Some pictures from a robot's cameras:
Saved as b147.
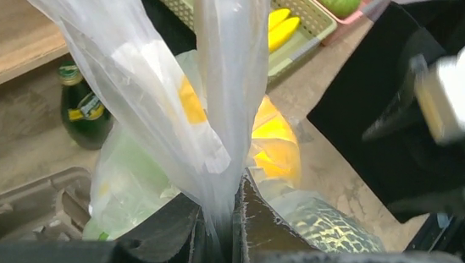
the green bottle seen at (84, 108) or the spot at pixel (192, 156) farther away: The green bottle seen at (84, 108)
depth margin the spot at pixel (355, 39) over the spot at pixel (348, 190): 15.5 centimetres
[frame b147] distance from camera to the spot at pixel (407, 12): 39.3 centimetres
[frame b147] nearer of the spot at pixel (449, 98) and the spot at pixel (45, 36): The spot at pixel (449, 98)
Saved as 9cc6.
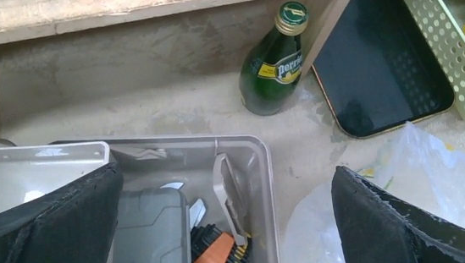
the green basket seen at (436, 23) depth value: 47.7 centimetres
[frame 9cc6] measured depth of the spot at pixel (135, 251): 34.5 centimetres
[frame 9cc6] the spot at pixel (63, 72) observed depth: 47.6 centimetres
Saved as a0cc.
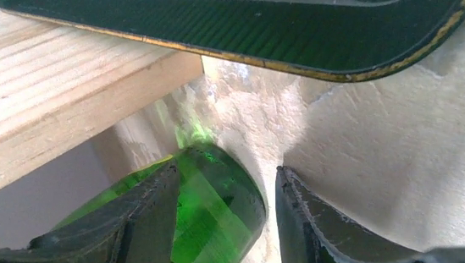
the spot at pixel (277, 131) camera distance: 13.9 centimetres
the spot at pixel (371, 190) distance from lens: 11.9 centimetres
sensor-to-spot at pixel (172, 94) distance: 18.4 centimetres
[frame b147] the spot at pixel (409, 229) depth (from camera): 61.7 centimetres
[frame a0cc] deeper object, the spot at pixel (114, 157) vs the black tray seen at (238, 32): The spot at pixel (114, 157)
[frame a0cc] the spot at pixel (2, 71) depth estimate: 15.1 centimetres
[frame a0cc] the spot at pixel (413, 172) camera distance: 10.2 centimetres
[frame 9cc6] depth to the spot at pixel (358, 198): 11.4 centimetres
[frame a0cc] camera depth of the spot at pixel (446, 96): 8.4 centimetres
